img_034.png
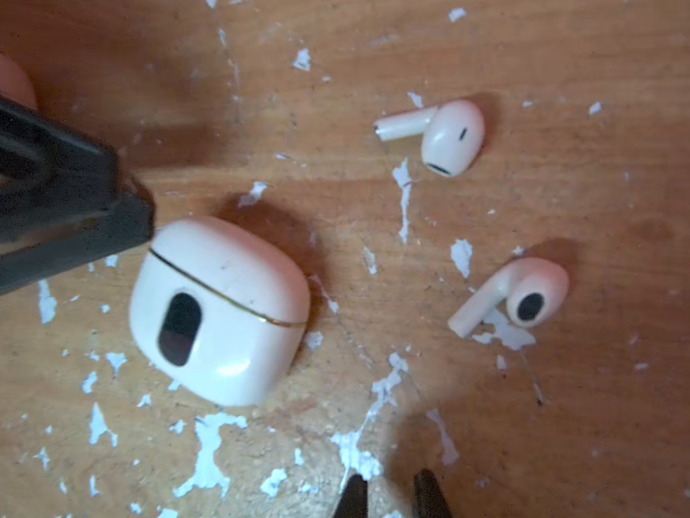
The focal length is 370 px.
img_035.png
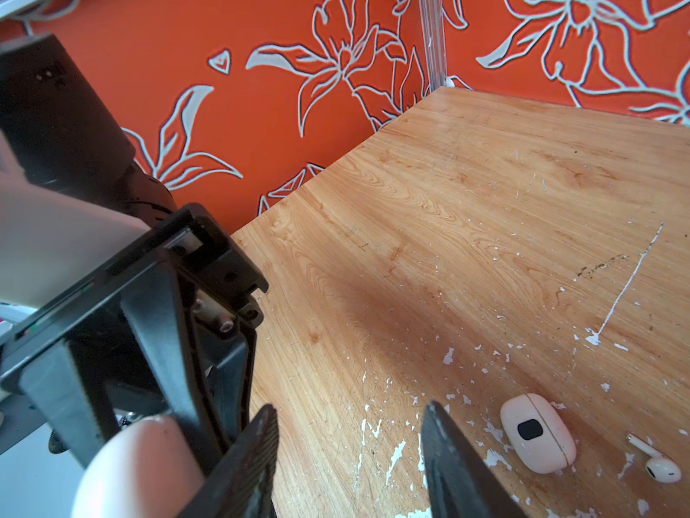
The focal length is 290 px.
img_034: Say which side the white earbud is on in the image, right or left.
right
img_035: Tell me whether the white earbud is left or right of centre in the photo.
right
